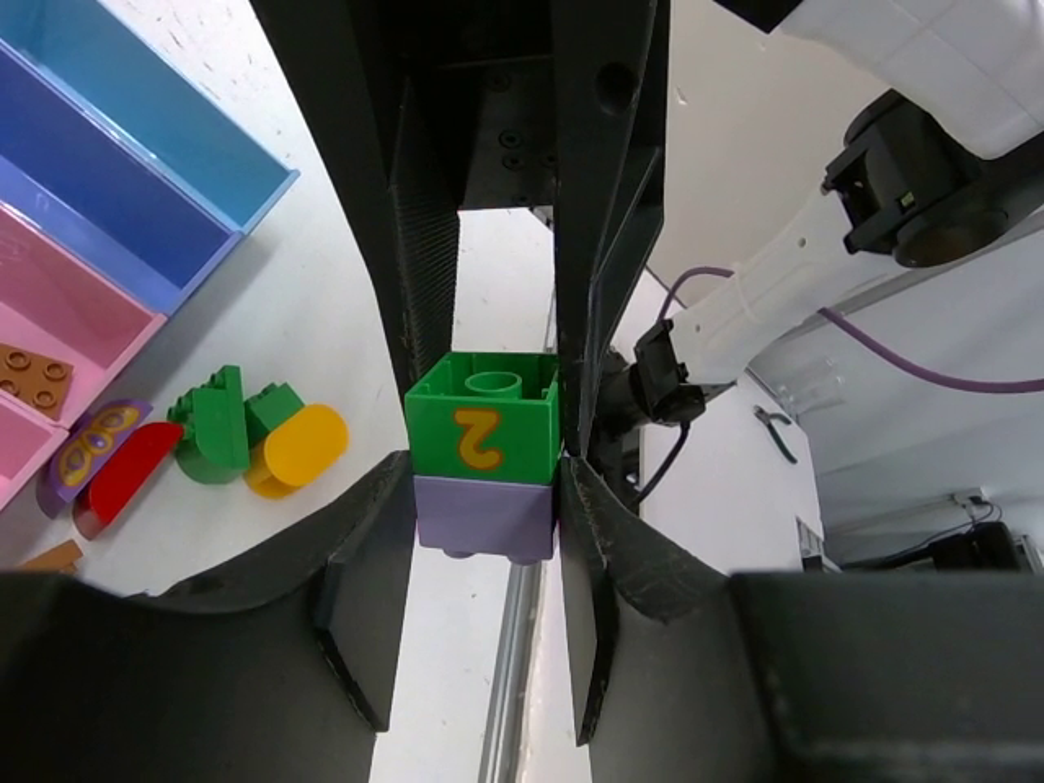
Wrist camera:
1. Tell me the distance from the viewpoint to the blue bin at (74, 41). Measure in inches. No need to be exact.
around 15 in
2. Confirm or deny: the green block at (483, 408) is wider than 2 in. Yes or no?
no
3. Tell me the distance from the viewpoint to the green block at (483, 408). Measure in inches. No need to be exact.
around 5 in
4. Say the depth of the lilac block at (465, 514). Measure in inches. No need to be exact.
around 6 in
